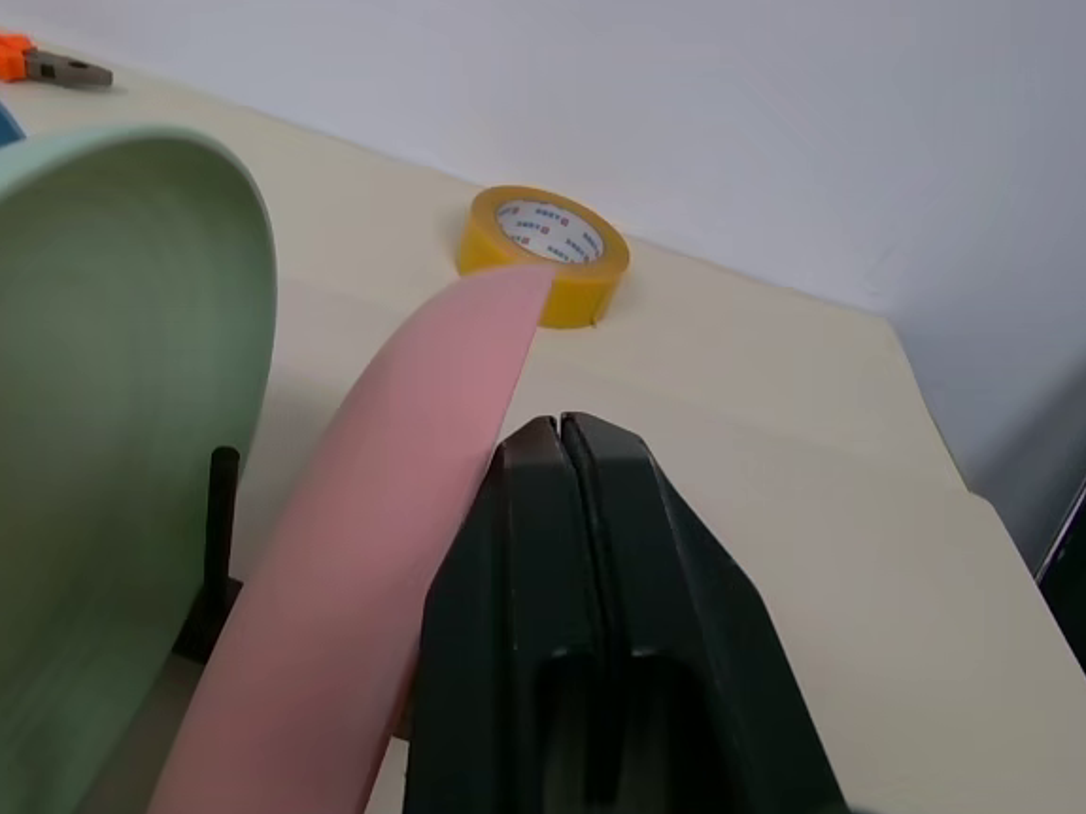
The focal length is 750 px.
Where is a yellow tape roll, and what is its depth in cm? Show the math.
Position in the image: (518, 225)
Edge pixels: (469, 218), (613, 290)
Apparent span = √((613 − 469)² + (290 − 218)²) = 161 px
True span ≈ 10.0 cm
Depth = focal length × true span / apparent span = 750 × 10.0 / 161 = 46.6 cm
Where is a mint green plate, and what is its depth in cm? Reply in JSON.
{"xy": [82, 282], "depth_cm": 14.7}
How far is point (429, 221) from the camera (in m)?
0.511
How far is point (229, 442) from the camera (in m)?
0.232
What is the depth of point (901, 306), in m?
0.595
